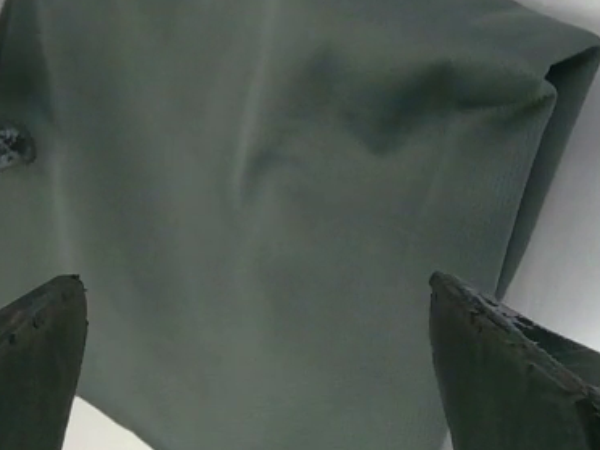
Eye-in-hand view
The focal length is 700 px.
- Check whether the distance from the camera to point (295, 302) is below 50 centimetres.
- Yes
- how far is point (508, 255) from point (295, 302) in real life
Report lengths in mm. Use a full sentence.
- Point (295, 302) and point (508, 255) are 76 millimetres apart.
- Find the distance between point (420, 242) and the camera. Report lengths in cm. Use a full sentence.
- Point (420, 242) has a depth from the camera of 21.8 centimetres.
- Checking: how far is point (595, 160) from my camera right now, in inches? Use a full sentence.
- Point (595, 160) appears at a camera distance of 7.7 inches.
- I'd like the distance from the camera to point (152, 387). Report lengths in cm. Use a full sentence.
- The estimated depth of point (152, 387) from the camera is 29.6 centimetres.
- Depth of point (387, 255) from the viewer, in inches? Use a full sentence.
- Relative to the camera, point (387, 255) sits at a depth of 8.9 inches.
